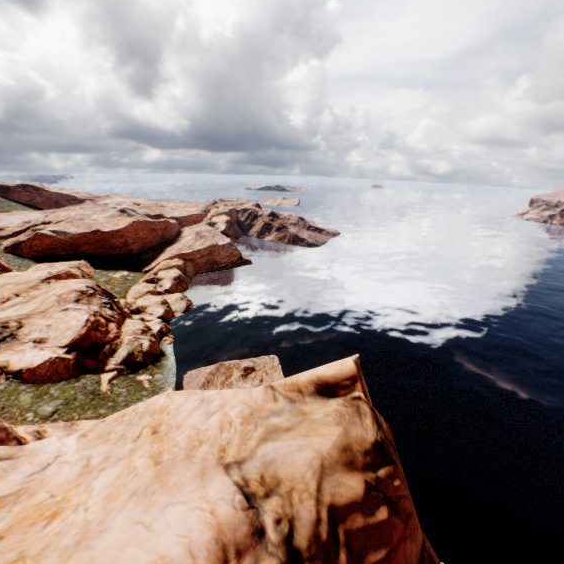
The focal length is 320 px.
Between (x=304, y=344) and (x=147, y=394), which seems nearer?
(x=147, y=394)

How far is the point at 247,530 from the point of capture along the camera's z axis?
26.3ft

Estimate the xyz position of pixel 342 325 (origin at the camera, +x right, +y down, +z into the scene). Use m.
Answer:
(11.14, 8.21, 58.23)

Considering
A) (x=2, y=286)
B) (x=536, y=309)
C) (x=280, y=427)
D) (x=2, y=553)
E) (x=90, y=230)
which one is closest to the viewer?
(x=2, y=553)

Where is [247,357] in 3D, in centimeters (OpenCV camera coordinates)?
(-523, 1166, 4838)

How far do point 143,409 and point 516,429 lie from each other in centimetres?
4202

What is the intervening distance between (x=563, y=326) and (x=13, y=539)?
79.6 m

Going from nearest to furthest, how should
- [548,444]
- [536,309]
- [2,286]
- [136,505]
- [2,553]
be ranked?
1. [2,553]
2. [136,505]
3. [548,444]
4. [2,286]
5. [536,309]

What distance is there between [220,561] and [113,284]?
68.5m

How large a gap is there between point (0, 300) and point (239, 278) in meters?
44.1

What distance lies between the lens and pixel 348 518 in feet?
30.8

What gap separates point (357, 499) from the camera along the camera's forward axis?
9.93 metres

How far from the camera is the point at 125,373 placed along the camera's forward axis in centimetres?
4129

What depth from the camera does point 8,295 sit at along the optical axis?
165 ft

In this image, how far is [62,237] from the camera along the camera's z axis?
7211cm

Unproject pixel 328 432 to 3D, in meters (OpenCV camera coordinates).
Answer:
(1.69, 5.50, 11.35)

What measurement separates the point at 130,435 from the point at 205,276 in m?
71.0

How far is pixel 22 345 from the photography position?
39754mm

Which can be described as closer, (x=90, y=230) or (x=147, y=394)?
(x=147, y=394)

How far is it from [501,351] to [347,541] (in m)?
54.4

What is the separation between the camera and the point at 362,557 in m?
8.74

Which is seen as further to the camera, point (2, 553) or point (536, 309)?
point (536, 309)

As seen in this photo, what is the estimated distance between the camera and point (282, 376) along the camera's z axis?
42335 millimetres
